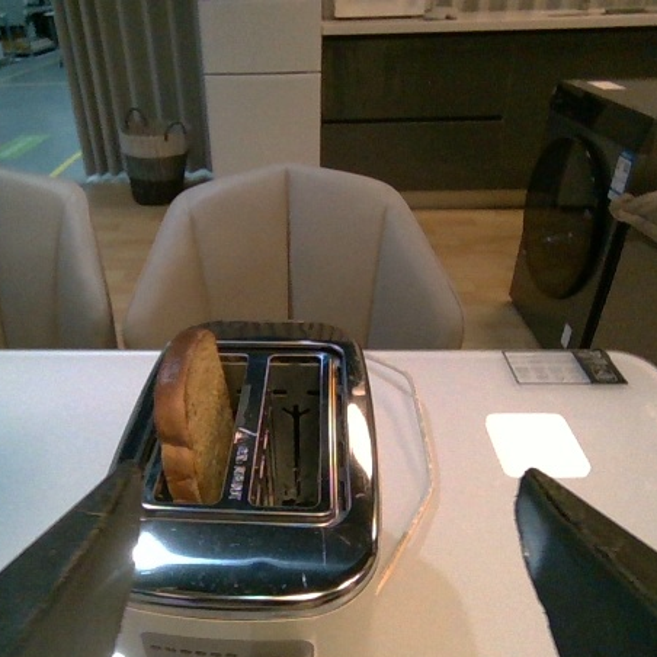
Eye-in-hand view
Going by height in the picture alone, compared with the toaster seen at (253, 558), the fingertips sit higher.
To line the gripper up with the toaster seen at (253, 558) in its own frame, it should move 2 centimeters to the left and 15 centimeters down.
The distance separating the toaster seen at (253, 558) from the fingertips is 19 centimeters.
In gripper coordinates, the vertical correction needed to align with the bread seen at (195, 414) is 13 centimeters down.
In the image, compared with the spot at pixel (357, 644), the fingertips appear higher.
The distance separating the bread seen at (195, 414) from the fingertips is 24 centimeters.
